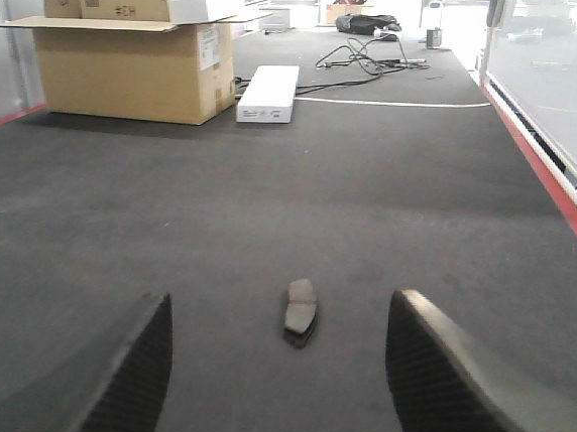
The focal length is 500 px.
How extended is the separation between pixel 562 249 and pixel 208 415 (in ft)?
1.76

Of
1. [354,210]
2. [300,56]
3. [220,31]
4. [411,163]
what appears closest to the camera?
[354,210]

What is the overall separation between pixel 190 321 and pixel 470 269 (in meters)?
0.37

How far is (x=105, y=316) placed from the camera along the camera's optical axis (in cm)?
56.9

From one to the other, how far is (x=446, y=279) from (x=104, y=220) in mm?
518

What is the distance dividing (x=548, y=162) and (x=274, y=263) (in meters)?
0.68

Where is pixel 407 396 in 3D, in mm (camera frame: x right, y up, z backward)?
(25, -38, -108)

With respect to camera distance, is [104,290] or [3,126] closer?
[104,290]

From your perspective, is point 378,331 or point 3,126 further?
point 3,126

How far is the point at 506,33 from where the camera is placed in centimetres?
159.1

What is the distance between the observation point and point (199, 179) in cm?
94.0

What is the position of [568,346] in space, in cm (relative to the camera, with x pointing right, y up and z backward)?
(28.8, -13.5, -52.7)

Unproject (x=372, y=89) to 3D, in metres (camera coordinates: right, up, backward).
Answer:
(0.282, 0.425, -1.666)

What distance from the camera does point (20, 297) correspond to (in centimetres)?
60.1

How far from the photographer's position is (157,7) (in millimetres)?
1184

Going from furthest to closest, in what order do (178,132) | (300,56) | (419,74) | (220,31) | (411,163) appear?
(300,56) → (419,74) → (220,31) → (178,132) → (411,163)

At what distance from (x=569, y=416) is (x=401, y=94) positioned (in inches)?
63.88

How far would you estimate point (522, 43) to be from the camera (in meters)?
1.41

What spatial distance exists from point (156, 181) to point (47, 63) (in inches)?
24.62

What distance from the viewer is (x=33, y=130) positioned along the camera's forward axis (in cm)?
122.6

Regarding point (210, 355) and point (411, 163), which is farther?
point (411, 163)

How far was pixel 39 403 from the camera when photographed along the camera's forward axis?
72mm

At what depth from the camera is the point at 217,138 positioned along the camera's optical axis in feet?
3.84
